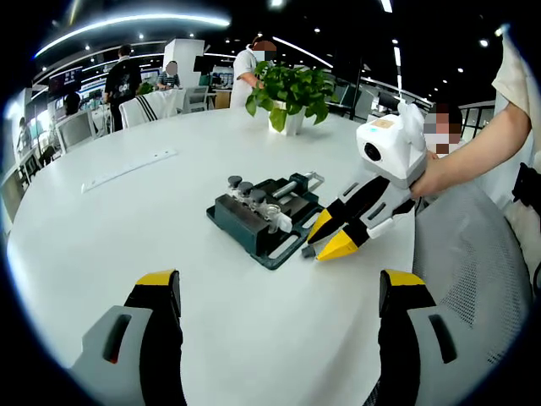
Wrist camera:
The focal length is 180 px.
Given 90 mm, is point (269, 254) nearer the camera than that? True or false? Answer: False
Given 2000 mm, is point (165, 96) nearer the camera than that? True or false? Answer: True
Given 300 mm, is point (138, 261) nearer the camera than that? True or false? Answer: True
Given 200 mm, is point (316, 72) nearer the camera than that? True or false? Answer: False
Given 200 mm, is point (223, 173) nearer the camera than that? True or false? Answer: False
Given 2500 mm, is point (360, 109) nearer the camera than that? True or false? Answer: False
